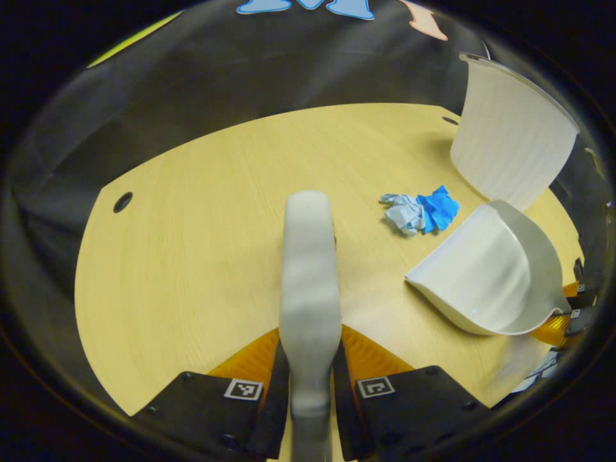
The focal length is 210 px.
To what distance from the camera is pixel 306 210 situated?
148 mm

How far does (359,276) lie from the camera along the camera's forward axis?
7.39 inches

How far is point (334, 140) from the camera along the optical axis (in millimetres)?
331

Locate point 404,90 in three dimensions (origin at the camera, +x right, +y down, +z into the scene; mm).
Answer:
(301, -500, 432)

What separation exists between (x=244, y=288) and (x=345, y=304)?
98mm

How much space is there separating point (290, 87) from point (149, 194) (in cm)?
39.7

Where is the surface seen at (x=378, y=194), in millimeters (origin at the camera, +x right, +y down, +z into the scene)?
(91, -55, 250)

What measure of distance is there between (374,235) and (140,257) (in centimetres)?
30.4

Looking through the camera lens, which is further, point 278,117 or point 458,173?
point 278,117

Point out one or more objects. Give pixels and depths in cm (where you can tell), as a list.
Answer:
- trash (419, 213): 19.9 cm
- bin (506, 138)
- wooden desktop (198, 256): 20.6 cm
- dustpan (487, 270)
- small broom (310, 276): 12.0 cm

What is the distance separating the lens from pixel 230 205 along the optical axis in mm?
250

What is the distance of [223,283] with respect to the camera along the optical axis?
0.188 metres

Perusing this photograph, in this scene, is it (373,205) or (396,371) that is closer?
(396,371)

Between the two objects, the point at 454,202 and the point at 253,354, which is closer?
the point at 253,354

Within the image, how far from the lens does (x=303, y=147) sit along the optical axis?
321 millimetres

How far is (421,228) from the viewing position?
20.3 cm

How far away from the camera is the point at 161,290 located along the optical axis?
181mm

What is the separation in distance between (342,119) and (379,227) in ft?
1.080
